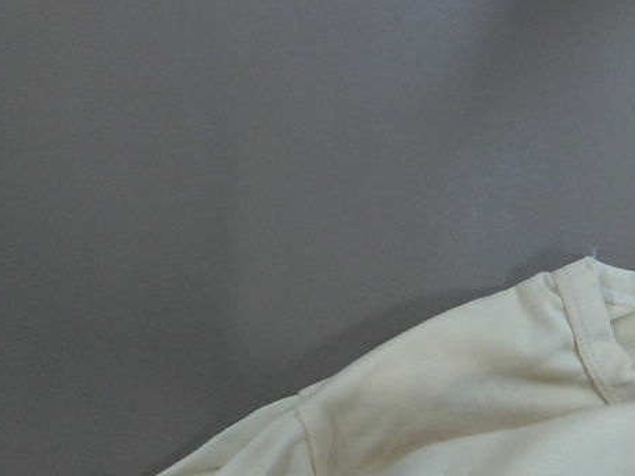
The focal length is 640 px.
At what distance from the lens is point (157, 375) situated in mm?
231

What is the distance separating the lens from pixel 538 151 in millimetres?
282

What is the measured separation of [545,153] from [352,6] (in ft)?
0.356

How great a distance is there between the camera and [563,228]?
0.273 meters

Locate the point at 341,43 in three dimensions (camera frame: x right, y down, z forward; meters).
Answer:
(0.011, -0.086, 0.282)

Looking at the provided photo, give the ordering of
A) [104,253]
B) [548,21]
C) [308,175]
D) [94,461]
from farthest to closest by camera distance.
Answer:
[548,21]
[308,175]
[104,253]
[94,461]

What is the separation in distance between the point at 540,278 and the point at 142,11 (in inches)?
7.84

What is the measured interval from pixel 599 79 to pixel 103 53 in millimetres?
223

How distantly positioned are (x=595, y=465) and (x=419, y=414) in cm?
7.1

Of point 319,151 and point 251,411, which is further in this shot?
point 319,151

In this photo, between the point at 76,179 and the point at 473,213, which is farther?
the point at 473,213

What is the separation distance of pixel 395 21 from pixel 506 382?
0.164 metres

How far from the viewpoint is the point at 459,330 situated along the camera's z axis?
0.250m

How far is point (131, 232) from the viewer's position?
0.244m

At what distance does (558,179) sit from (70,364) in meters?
0.210

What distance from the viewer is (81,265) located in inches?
9.36

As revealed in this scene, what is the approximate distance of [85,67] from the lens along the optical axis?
10.25 inches

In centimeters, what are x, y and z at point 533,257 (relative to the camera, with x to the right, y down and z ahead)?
(9.0, 0.8, 26.7)

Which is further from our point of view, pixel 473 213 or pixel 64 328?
pixel 473 213

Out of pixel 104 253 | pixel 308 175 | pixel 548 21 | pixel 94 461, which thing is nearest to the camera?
pixel 94 461

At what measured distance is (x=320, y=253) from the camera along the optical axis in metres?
0.253

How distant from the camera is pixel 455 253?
0.262 metres

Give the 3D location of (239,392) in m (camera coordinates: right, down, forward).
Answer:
(-0.028, 0.055, 0.234)
